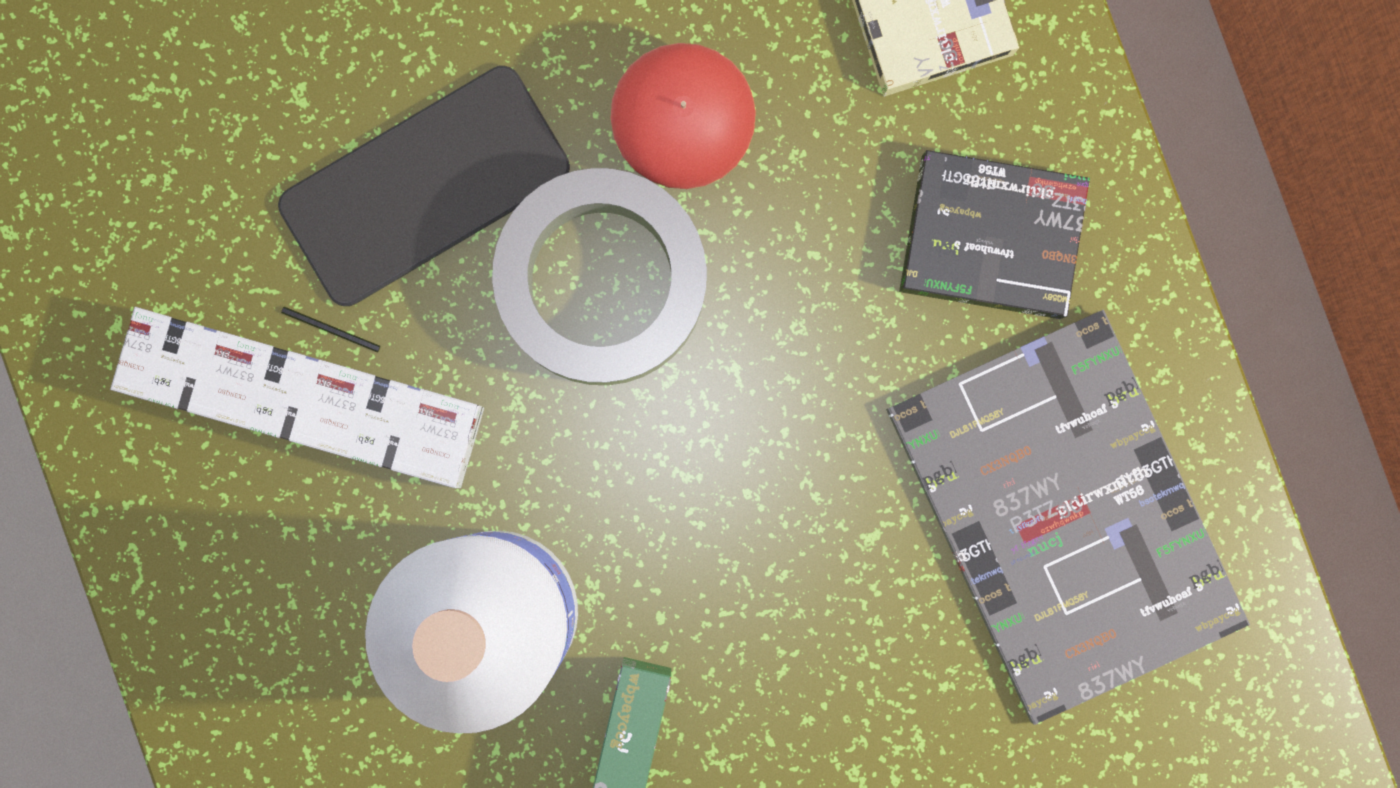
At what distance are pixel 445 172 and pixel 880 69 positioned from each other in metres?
0.24

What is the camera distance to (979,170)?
1.40 metres

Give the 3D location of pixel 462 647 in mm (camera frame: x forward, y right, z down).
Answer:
(1105, -100, 107)

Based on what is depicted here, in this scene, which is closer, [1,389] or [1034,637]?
[1034,637]

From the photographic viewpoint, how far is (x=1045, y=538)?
140.6cm

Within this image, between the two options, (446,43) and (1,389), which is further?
(1,389)

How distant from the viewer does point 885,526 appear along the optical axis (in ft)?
4.66

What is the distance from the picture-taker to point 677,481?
55.90 inches

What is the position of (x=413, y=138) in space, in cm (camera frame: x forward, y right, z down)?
(141.7, -15.5, -13.8)

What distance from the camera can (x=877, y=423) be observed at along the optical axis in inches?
56.00

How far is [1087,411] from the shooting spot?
1.41 meters

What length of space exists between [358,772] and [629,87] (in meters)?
0.40

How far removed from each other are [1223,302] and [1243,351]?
0.04 m

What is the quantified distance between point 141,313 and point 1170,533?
56.1 centimetres

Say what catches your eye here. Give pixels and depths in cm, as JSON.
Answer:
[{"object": "bottle", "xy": [471, 630], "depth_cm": 110.6}, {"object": "book", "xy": [1067, 517], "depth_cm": 140.6}]

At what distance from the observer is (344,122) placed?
142.5 cm

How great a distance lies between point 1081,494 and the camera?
1407 millimetres
